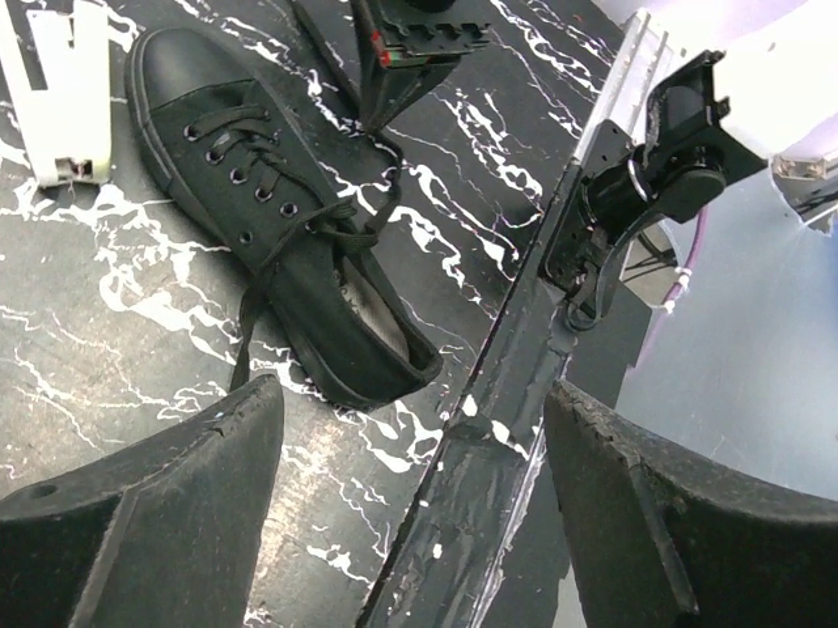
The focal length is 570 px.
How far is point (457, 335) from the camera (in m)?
0.40
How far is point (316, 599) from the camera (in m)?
0.30
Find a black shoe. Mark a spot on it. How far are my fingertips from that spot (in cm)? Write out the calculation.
Where the fingertips would meet: at (411, 387), depth ~ 14.9 cm
Black shoe: at (228, 157), depth ~ 30.3 cm
Ahead = object depth - fingertip depth = 30.3 - 14.9 = 15.4 cm
Right of the fingertips ~ -10.1 cm
Down from the fingertips ~ -10.5 cm
Straight-line distance = sqrt(ahead**2 + right**2 + down**2) = sqrt(15.4**2 + (-10.1)**2 + (-10.5)**2) = 21.2 cm
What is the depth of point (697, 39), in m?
0.63
